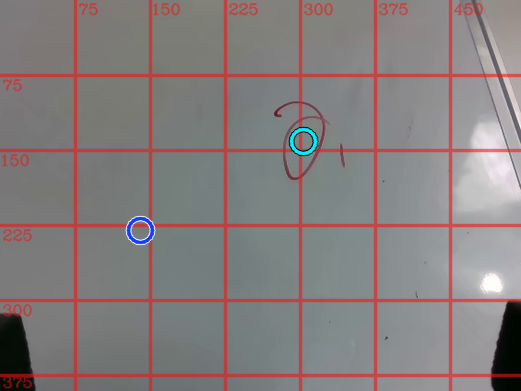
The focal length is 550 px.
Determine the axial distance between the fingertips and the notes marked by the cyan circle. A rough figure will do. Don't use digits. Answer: Thirty-five centimetres.
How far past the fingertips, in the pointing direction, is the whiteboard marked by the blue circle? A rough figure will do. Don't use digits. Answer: Twenty-nine centimetres.
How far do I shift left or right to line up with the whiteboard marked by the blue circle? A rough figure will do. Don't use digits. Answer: Left: nine centimetres.
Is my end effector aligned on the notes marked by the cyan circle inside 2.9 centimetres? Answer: No.
